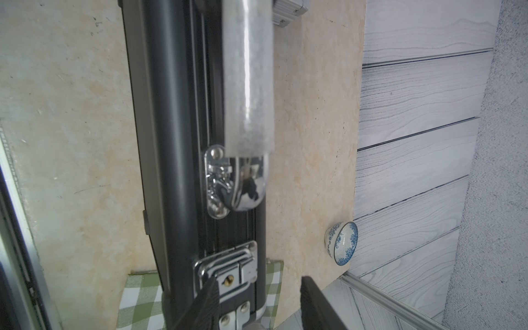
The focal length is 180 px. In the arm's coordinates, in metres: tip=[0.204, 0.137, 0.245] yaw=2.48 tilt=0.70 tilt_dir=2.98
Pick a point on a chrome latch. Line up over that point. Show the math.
Chrome latch: pixel (225, 271)
Where the gripper would land: (255, 274)
Gap right in the image ≈ -0.016 m
Gap up in the image ≈ 0.007 m
Image right, in the arm's axes = (cos(yaw), sin(yaw)) = (cos(2.48), sin(2.48)) = (-0.789, 0.614)
Image up, in the arm's axes = (-sin(yaw), cos(yaw)) = (-0.614, -0.789)
Move = gap right × image right + gap up × image up = -0.016 × (-0.789, 0.614) + 0.007 × (-0.614, -0.789) = (0.008, -0.015) m
Target = tip + move = (0.204, 0.137) + (0.008, -0.015) = (0.212, 0.122) m
Distance to move = √(0.008² + (-0.015)²) = 0.017 m
Lined up to begin with (within 0.02 m)? 0.017 < 0.02, so yes
